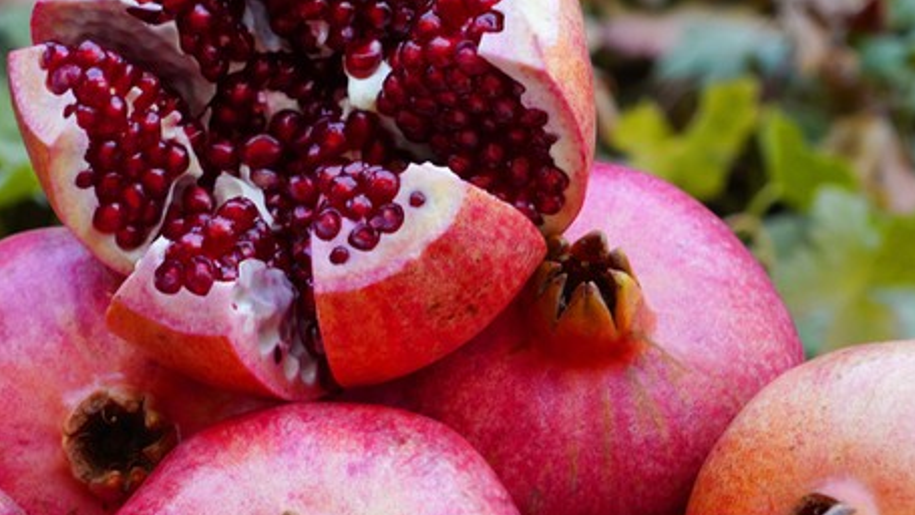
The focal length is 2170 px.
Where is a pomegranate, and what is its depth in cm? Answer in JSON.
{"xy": [612, 361], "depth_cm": 46.8}
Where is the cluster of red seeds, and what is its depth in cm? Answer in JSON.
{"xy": [473, 99], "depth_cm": 46.0}
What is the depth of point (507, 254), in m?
0.452
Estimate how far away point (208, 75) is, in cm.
48.8
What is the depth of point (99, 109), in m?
0.466
